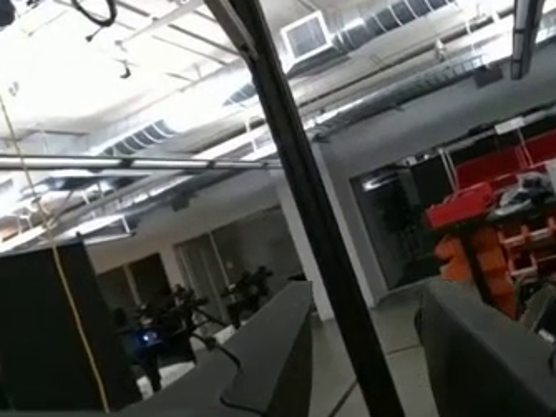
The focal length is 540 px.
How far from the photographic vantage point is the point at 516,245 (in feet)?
7.035

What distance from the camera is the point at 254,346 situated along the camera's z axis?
0.243ft

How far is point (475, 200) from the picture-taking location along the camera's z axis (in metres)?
2.603

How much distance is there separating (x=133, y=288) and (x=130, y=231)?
1.986ft

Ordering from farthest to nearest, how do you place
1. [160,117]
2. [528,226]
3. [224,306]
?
[224,306] > [160,117] > [528,226]

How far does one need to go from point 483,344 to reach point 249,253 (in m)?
5.319

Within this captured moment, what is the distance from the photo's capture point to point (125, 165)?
4821 mm

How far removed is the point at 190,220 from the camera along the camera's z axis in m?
5.546

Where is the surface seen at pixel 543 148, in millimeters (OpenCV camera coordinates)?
(2067, -466, 4037)

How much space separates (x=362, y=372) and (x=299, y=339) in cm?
63.3

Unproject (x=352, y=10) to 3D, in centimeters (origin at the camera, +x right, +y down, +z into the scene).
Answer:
(55.0, -144.6, 390.2)

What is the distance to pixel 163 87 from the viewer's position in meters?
4.310

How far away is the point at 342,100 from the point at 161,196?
82.36 inches

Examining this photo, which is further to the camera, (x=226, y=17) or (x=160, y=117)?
(x=160, y=117)

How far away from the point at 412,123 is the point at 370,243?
1.282m

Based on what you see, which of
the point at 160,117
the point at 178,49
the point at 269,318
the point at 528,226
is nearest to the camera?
the point at 269,318

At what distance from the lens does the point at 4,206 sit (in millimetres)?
4929

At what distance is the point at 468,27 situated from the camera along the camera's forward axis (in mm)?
4534

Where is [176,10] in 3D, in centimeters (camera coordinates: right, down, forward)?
(-63.0, -123.9, 341.5)

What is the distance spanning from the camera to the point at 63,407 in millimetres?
2123

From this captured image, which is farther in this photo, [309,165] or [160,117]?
[160,117]

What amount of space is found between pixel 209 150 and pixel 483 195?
3.212 metres

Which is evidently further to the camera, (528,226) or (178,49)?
(178,49)
